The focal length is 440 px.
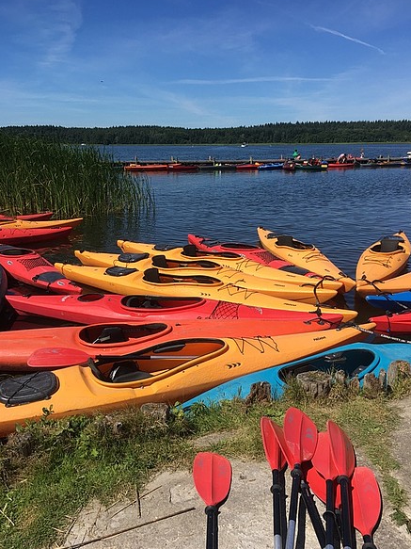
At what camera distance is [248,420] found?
12.3 feet

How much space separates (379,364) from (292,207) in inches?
650

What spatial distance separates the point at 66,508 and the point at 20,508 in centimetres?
31

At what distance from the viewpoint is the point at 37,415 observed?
4024 mm

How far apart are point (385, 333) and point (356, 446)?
159 inches

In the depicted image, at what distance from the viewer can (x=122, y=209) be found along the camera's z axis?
56.6 feet

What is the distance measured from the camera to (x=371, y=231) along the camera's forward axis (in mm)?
15830

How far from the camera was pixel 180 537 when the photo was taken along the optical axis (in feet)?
8.33

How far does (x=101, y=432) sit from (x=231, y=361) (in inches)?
77.5

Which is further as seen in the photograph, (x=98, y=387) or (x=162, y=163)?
(x=162, y=163)

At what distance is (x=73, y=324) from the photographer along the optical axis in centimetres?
785

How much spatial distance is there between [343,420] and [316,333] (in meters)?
2.03

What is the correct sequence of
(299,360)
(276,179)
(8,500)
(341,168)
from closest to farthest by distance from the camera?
1. (8,500)
2. (299,360)
3. (276,179)
4. (341,168)

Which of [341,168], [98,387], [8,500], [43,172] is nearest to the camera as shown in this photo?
[8,500]

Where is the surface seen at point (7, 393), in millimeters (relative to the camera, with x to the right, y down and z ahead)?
(-1872, 1117, 4120)

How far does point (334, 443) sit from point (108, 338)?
11.7 ft

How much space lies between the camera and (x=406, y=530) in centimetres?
253

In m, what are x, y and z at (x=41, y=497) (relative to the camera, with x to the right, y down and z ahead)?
(-1.08, 1.47, 2.89)

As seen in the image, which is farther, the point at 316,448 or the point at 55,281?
the point at 55,281

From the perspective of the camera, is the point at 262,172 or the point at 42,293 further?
the point at 262,172

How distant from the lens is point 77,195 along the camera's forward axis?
1555 cm

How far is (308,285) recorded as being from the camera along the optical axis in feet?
26.6

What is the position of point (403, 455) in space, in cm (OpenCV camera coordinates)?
(143, 131, 318)
